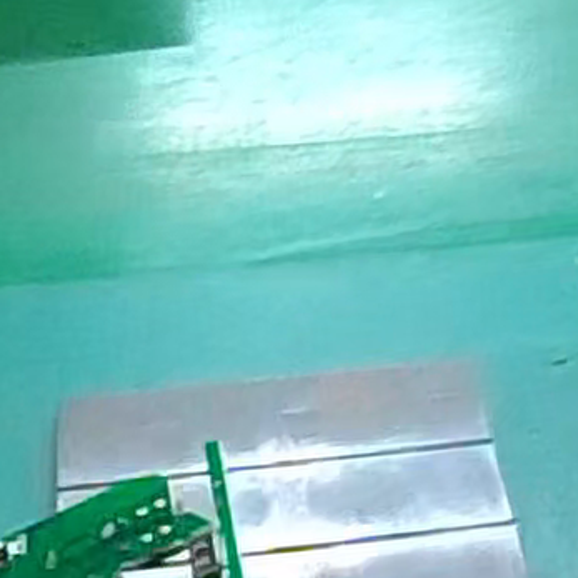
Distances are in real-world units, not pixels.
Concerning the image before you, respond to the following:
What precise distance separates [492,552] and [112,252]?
19.3cm

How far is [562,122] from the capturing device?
53.1cm

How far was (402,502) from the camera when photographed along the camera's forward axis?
39.6cm

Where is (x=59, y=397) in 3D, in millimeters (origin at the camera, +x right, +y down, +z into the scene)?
(-82, 38, 423)

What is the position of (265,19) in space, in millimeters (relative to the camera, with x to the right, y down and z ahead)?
(-12, -137, 580)

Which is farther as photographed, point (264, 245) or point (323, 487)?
point (264, 245)

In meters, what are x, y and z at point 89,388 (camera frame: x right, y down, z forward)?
(-0.072, 0.035, 0.425)

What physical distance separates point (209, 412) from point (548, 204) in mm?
179

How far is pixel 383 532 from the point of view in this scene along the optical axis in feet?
1.28

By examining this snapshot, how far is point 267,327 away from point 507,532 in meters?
0.12

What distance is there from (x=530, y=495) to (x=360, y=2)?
289mm

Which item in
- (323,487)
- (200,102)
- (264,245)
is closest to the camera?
(323,487)

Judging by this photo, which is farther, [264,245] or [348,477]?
[264,245]

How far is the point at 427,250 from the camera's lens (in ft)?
1.57

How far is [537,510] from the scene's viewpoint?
407 mm

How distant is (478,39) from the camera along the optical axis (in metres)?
0.57

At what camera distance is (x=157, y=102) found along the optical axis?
1.755ft

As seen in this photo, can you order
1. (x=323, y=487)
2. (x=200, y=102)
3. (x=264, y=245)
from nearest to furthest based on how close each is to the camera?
(x=323, y=487) < (x=264, y=245) < (x=200, y=102)

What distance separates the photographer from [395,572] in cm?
38.1

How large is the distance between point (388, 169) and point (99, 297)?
0.460 ft

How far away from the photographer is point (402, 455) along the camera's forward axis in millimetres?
408

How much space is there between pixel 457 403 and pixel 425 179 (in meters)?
0.12
